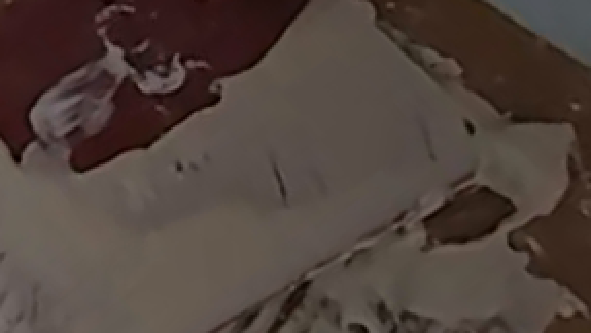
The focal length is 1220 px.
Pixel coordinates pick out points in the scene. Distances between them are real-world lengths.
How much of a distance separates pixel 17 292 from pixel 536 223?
0.138 metres

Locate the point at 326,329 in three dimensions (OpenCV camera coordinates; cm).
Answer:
(0.8, 4.3, 32.3)

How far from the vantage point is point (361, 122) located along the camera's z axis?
321 mm

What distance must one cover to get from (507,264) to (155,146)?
0.097 m

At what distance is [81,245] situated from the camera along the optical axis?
0.317m

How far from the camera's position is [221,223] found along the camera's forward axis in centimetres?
31.7

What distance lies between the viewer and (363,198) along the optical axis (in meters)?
0.316

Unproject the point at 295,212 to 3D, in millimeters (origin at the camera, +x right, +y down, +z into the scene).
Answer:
(0, 12, 317)

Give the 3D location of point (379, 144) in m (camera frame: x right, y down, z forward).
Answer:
(0.022, -0.006, 0.320)

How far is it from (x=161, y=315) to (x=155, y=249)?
0.056 feet

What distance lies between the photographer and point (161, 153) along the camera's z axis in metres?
0.321

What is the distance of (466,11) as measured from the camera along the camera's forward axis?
0.329 meters

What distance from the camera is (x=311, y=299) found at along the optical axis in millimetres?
322

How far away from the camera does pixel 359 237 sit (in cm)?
31.6

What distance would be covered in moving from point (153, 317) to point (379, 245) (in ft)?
0.203

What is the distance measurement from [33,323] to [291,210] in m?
0.073

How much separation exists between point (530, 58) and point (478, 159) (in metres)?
0.032

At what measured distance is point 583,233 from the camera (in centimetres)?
32.6
